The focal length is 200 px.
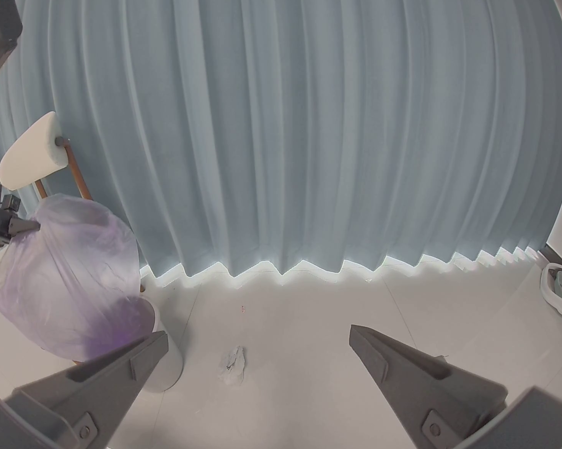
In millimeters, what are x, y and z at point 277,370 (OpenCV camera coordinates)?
(-2, 460, 533)

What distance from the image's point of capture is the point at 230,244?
788 mm

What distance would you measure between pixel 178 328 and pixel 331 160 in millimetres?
862

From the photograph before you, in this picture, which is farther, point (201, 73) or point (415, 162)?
point (415, 162)

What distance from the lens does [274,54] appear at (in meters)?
0.45

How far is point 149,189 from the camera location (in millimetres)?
739

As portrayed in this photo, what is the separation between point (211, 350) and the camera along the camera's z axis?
1.924 feet

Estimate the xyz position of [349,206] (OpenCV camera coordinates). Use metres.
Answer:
(0.260, -0.068, 0.737)

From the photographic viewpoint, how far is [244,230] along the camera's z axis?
2.724 ft

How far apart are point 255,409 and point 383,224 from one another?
84.6 cm

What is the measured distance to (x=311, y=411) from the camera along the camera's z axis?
41.4 centimetres

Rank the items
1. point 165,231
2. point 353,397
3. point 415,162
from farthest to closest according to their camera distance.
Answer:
1. point 165,231
2. point 415,162
3. point 353,397

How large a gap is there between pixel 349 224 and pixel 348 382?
1.856 feet

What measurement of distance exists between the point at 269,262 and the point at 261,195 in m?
0.41

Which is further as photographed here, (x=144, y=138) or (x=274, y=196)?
(x=274, y=196)

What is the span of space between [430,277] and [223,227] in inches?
42.21

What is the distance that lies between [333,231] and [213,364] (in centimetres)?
68.0

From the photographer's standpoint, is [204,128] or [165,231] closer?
[204,128]

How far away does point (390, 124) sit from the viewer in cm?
57.7

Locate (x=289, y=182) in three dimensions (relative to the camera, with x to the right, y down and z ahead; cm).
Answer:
(2.9, -14.6, 69.4)

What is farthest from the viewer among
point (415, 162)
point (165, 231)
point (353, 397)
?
point (165, 231)

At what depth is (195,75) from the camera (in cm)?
45.6

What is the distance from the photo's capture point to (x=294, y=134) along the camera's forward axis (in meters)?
0.64
